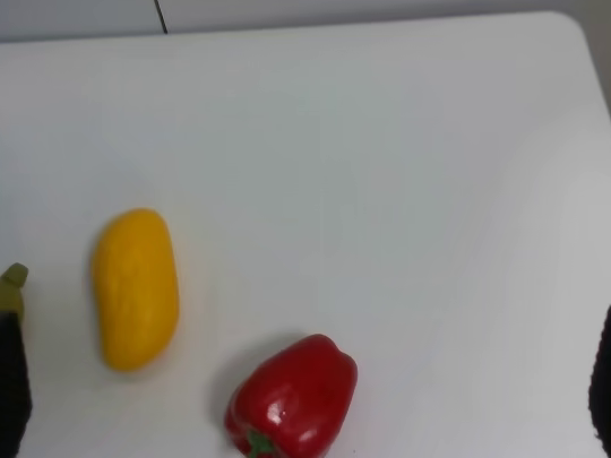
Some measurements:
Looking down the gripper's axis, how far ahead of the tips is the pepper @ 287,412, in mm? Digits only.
234

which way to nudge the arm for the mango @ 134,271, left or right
left

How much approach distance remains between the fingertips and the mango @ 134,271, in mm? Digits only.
331

